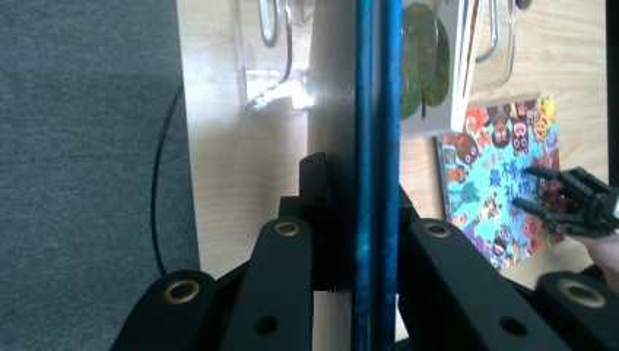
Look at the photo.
(1) what depth is pixel [580, 220] at
In m, please. Roughly is fine. Just the number.
Solution: 0.46
(2) How far do you reckon pixel [580, 220] is from pixel [591, 65] (m)? Roughly is fine. Just the number.
Solution: 0.36
(3) So how far away from us is pixel [591, 65] in this picture (m)? Roughly is fine. Just the number.
Solution: 0.62
